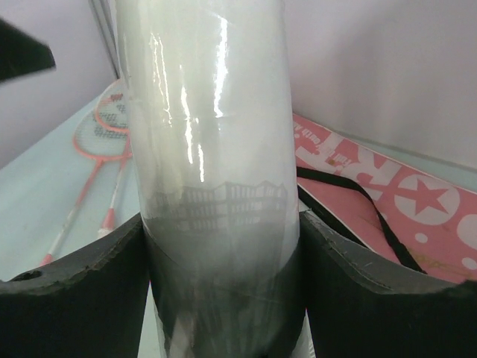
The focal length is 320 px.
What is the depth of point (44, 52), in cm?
17.6
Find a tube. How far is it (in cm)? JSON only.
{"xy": [201, 48], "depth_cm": 9.0}
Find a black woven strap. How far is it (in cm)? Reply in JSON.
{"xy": [306, 173], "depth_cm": 58.1}
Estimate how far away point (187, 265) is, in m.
0.10
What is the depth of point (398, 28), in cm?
51.0
